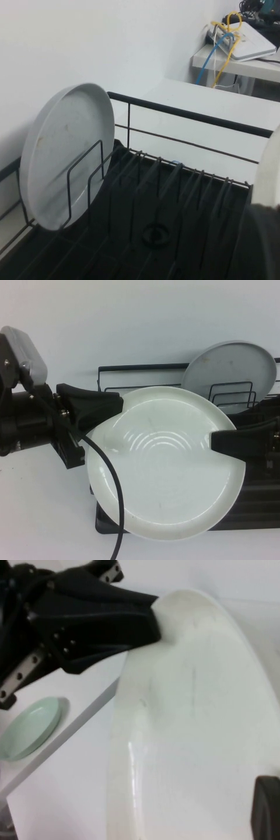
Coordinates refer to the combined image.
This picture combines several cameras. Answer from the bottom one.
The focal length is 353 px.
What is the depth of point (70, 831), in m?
0.508
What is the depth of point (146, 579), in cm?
81.7
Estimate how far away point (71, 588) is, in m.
0.197
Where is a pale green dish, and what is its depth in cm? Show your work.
Location: (28, 728)
Edge pixels: (0, 759), (59, 700)
Size in pixels = √((59 − 0)² + (759 − 700)²) = 83 px
True size ≈ 16.6 cm
Distance from the camera = focal length × true size / size in pixels = 353 × 16.6 / 83 = 70.6 cm
